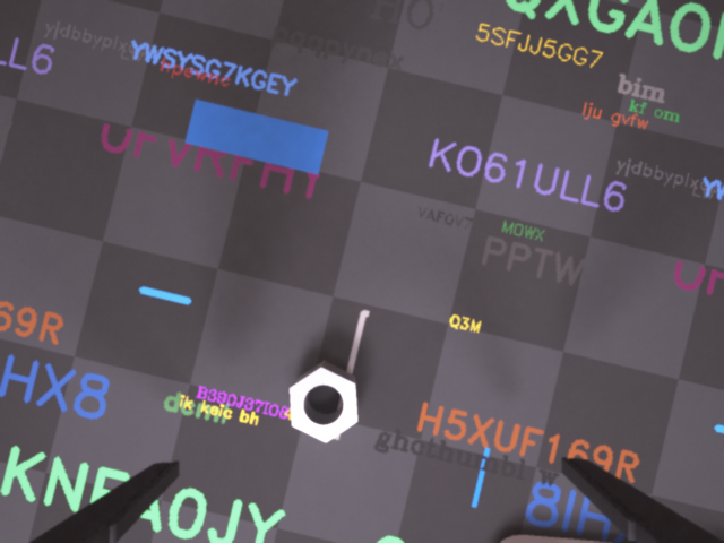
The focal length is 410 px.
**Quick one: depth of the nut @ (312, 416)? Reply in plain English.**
The photo places the nut @ (312, 416) at a depth of 12.6 centimeters.

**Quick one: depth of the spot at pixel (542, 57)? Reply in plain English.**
The photo places the spot at pixel (542, 57) at a depth of 13.4 centimeters.

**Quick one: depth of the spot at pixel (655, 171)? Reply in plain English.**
The photo places the spot at pixel (655, 171) at a depth of 13.3 centimeters.

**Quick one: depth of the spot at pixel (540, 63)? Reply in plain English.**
The photo places the spot at pixel (540, 63) at a depth of 13.4 centimeters.

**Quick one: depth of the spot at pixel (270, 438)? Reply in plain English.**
The photo places the spot at pixel (270, 438) at a depth of 13.2 centimeters.

